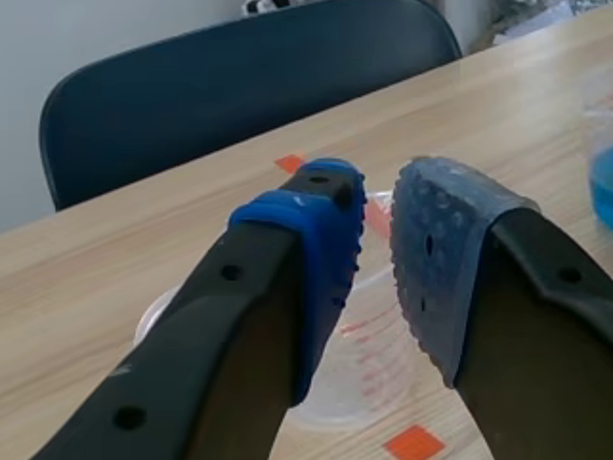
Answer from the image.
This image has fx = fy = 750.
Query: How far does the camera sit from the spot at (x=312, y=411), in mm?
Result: The camera is 355 millimetres from the spot at (x=312, y=411).
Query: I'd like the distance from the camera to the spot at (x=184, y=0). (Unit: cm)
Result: I'd say 190.7 centimetres.
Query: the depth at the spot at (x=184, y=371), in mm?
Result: That's 91 millimetres.
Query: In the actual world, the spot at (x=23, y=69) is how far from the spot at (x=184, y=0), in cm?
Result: Best guess: 47.8 centimetres.
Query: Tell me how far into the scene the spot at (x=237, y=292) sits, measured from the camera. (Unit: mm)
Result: 108 millimetres.
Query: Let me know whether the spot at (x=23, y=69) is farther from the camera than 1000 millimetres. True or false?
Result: true
